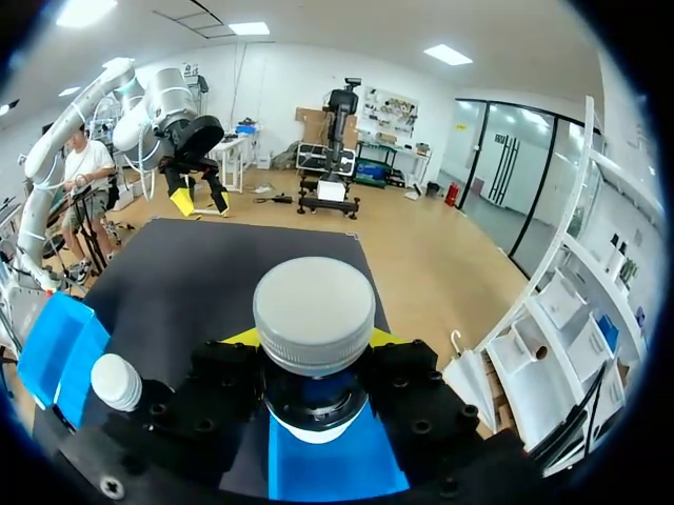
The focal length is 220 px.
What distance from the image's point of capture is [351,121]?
303.0cm

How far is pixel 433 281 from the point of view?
1.801 m

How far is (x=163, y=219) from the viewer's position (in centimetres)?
58.5

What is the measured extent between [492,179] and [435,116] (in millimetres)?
1764

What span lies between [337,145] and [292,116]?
6.219 feet

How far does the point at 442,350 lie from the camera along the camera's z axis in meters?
1.192

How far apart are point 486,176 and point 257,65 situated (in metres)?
4.422

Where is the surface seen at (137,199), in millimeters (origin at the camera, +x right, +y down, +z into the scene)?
(-2476, -622, 2126)

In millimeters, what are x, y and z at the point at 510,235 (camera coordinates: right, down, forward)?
(2771, -166, 2469)

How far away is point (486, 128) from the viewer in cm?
274.0

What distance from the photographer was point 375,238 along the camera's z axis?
7.406ft

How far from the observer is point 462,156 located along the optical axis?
11.331 ft

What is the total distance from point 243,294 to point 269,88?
158.70 inches

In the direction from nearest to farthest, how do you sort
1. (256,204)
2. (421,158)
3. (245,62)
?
1. (256,204)
2. (245,62)
3. (421,158)

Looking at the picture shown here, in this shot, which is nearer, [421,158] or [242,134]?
[242,134]

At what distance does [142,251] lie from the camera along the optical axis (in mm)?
442

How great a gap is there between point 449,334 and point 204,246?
5.125 ft

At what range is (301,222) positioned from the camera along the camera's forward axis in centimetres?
230.6

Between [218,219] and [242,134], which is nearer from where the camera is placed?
[218,219]

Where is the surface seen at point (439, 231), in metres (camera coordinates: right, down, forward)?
(1.506, -0.187, 2.643)

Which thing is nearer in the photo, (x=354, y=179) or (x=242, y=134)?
(x=242, y=134)

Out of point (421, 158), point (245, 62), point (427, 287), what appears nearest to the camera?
point (427, 287)

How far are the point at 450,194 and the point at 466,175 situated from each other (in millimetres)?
507
